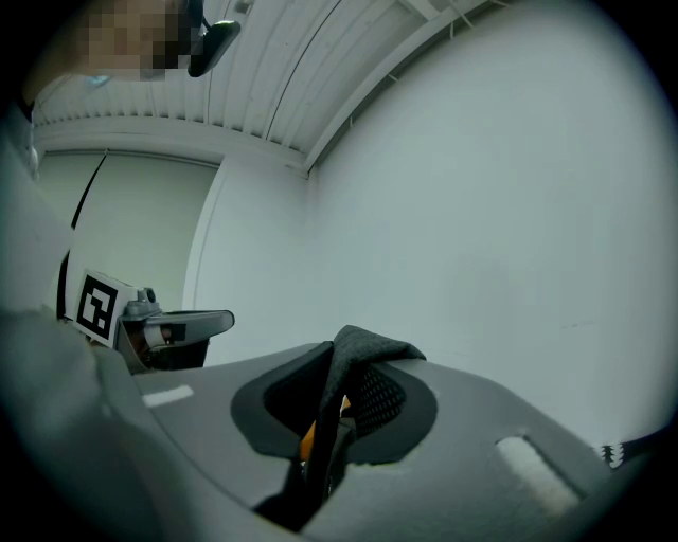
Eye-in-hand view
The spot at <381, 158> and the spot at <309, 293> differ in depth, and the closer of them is the spot at <381, 158>.
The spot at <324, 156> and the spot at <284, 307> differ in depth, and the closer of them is the spot at <284, 307>.
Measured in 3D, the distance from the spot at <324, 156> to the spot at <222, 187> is 1.09 m.
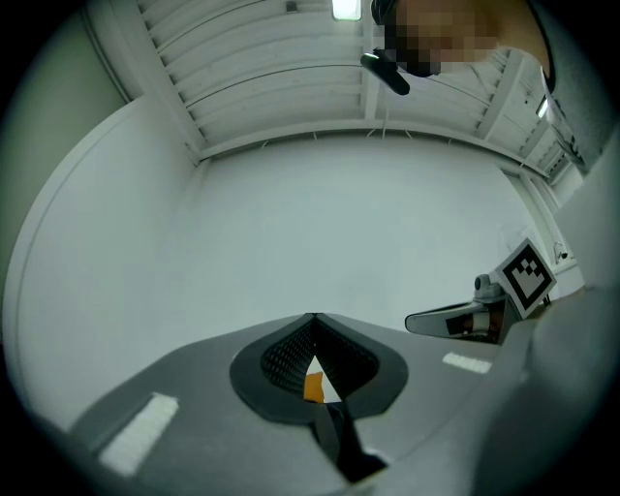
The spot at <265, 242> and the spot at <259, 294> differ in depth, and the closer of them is the spot at <259, 294>.
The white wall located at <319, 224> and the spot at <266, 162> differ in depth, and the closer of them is the white wall located at <319, 224>.
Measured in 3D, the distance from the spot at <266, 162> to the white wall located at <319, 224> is 0.84 m.
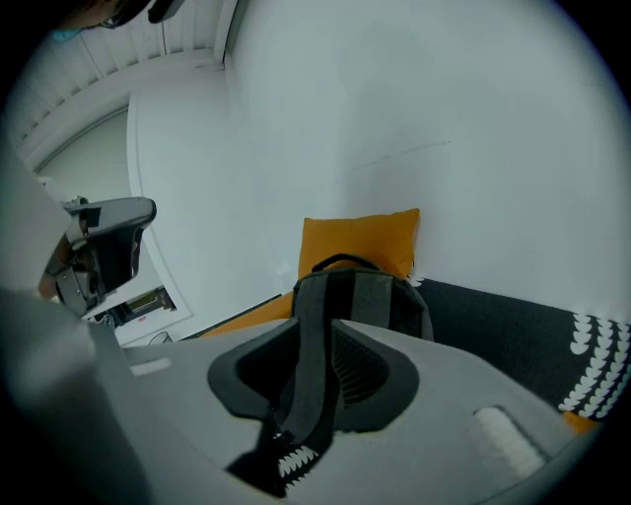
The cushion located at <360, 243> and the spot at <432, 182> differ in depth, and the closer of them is the spot at <432, 182>.
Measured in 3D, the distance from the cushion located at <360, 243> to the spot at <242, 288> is 1.23 m.
